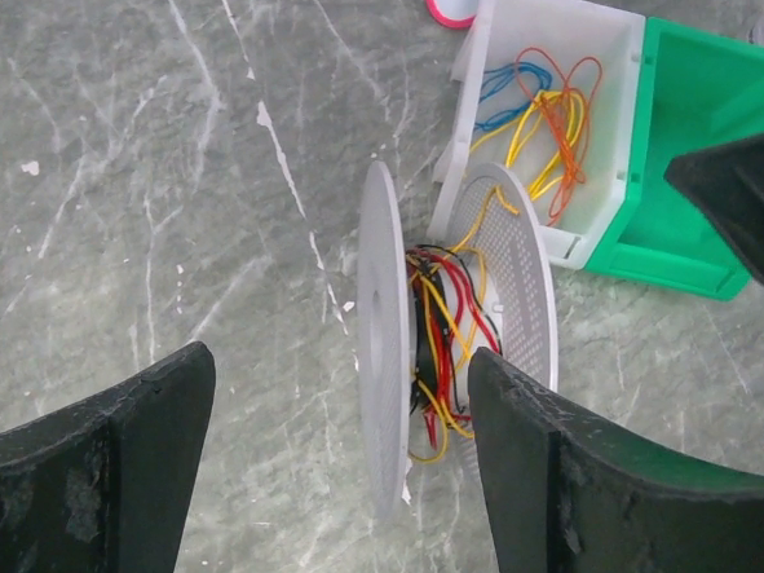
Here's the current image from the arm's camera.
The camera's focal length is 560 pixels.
How close are the fingertips to the white perforated spool @ (507, 241), distance-wise in cm? Leave out the unit. 16.0
Hey, is the white bin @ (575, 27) within 20 centimetres of your fingertips right now? Write 1 for yes and 0 for no. 0
how far r the fingers from the green tray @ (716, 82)
Report lengths in cm. Leave out the unit. 44.2
